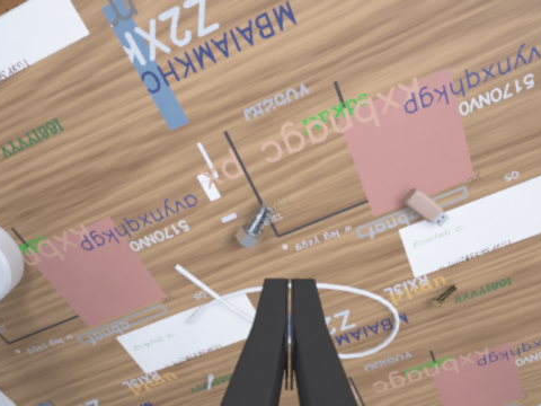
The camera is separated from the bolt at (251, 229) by 0.30 meters.
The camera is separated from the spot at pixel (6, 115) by 0.28 meters.
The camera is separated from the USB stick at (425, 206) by 0.30 meters.
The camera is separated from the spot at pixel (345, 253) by 0.33 meters.
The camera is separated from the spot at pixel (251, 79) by 0.27 meters.
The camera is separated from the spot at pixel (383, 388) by 0.40 meters.
